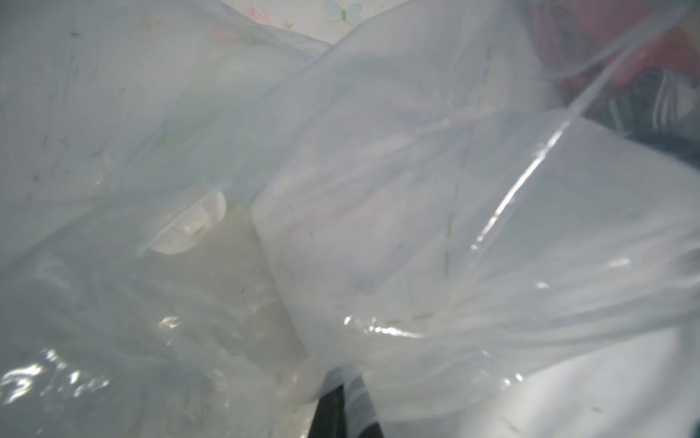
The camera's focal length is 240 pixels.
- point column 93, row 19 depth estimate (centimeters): 22.4
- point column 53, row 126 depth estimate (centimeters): 19.4
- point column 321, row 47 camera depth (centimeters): 25.4
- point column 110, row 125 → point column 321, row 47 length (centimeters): 20.0
